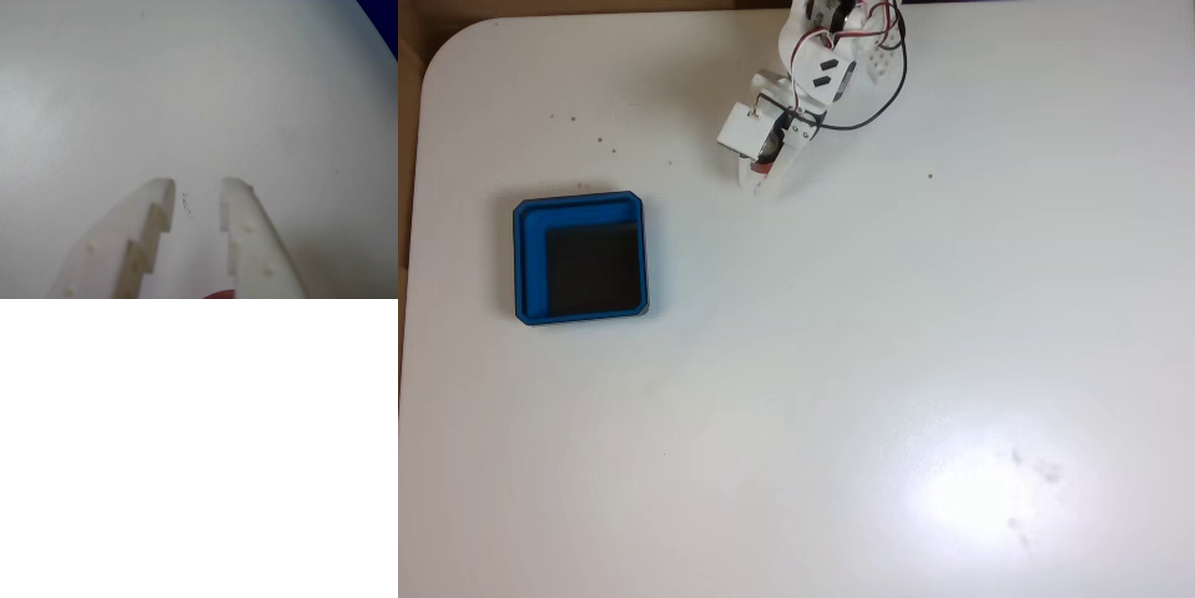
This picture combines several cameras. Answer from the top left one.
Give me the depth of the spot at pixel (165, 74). 0.249 meters
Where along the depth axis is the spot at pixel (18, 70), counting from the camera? 0.242 meters
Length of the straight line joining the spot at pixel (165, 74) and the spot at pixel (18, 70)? 0.240 meters
